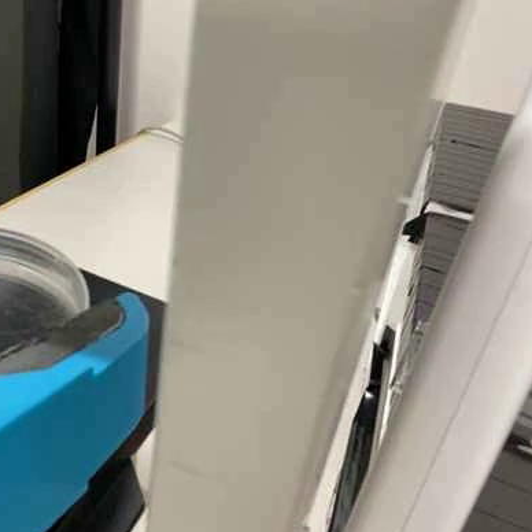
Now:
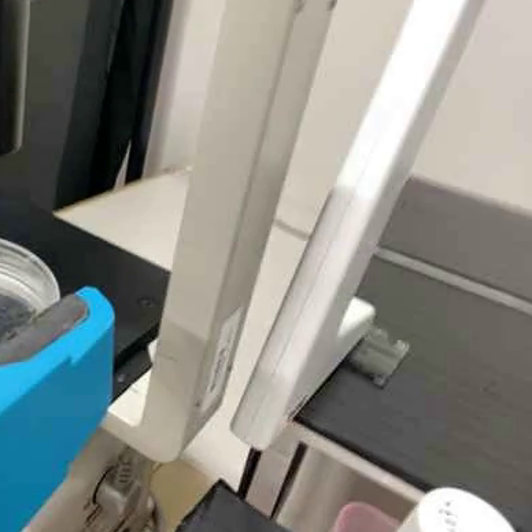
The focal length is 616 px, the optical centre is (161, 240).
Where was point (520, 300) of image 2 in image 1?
out of view
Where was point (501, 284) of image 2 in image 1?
out of view
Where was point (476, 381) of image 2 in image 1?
out of view
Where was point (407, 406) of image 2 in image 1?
out of view
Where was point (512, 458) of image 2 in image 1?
out of view
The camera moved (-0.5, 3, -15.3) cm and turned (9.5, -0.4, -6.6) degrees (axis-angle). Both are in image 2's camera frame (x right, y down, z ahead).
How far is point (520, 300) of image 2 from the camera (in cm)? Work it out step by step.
Same point in image 1: out of view, so can't triangulate
Depth: about 50.4 cm
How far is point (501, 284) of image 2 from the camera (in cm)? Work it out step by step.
Same point in image 1: out of view, so can't triangulate
Depth: about 52.8 cm
